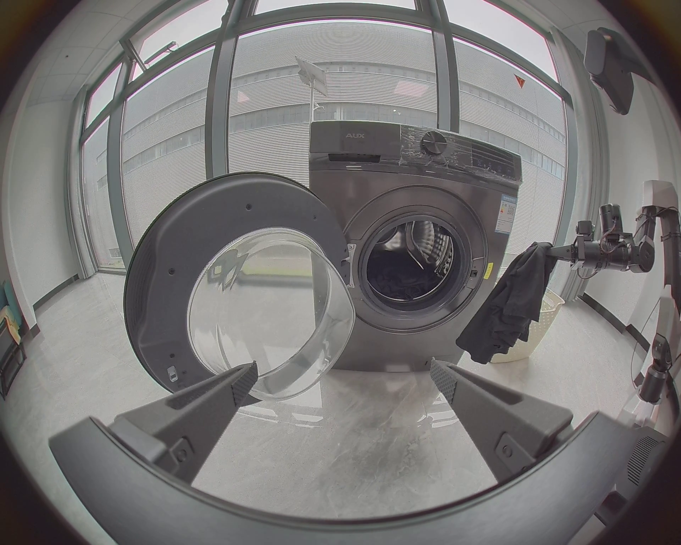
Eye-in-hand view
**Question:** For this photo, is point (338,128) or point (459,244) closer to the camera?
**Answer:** Point (338,128).

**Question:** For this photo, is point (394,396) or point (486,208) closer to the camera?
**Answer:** Point (486,208).

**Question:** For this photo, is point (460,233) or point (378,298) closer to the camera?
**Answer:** Point (460,233).

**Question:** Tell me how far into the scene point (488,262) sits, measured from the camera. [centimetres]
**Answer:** 45.8 cm.

